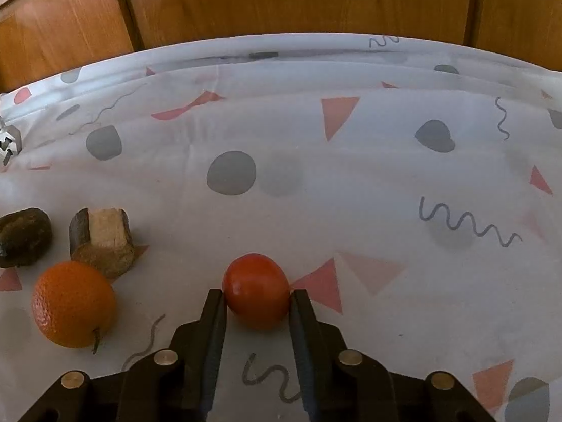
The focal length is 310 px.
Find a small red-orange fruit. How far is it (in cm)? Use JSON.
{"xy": [255, 284], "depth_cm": 11.1}
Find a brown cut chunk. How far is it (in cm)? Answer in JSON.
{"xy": [103, 239], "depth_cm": 12.9}
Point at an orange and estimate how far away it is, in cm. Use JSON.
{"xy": [73, 304], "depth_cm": 10.4}
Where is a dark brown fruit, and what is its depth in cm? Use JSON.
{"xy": [18, 237], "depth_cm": 13.8}
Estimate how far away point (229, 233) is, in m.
0.158
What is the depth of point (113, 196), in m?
0.180
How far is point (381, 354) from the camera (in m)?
0.108
